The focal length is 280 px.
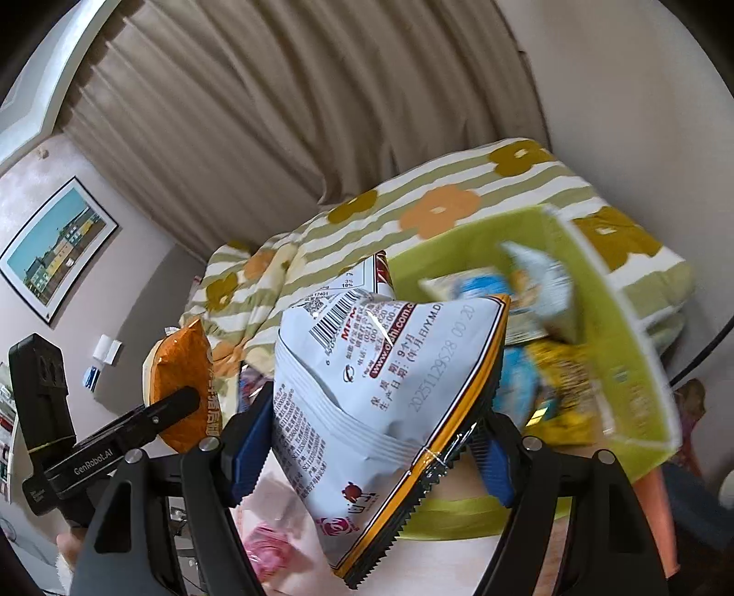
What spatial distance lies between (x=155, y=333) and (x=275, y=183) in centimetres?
103.0

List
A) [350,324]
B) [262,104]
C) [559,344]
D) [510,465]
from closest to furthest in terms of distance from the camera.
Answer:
1. [510,465]
2. [350,324]
3. [559,344]
4. [262,104]

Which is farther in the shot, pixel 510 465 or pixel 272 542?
pixel 272 542

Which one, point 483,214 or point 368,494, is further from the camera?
point 483,214

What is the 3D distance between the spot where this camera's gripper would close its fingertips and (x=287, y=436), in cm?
4.8

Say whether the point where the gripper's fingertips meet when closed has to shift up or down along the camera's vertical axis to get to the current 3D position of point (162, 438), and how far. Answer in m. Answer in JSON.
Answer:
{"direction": "down", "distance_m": 0.049}

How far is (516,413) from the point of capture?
0.764 feet

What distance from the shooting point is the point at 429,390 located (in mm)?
75

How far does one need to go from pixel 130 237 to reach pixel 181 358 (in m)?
1.757

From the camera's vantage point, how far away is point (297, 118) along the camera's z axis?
1.010 m

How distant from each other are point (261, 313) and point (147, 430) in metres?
0.971

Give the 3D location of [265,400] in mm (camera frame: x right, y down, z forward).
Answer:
(-39, 33, 99)

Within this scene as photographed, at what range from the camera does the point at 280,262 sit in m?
1.164

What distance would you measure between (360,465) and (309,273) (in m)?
1.039

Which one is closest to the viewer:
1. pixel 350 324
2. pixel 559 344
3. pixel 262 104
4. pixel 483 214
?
pixel 350 324

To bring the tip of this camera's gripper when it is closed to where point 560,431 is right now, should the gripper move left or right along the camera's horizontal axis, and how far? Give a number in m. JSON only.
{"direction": "right", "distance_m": 0.189}

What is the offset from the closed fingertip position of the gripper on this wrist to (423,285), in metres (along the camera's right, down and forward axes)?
(0.070, -0.072, 0.223)

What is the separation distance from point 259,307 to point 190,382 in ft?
3.118

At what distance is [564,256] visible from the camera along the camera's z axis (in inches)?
10.65

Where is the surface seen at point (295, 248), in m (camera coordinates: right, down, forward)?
(-0.328, -0.294, 1.223)

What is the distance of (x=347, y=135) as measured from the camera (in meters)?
1.095

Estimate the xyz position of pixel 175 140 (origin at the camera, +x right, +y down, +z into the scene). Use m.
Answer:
(-1.015, -0.913, 1.015)

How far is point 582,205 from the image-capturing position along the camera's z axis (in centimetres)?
55.0

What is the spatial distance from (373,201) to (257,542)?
46.04 inches

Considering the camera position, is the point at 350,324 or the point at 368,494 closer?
the point at 368,494

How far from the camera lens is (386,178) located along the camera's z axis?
1.330m

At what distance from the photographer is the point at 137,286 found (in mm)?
1180
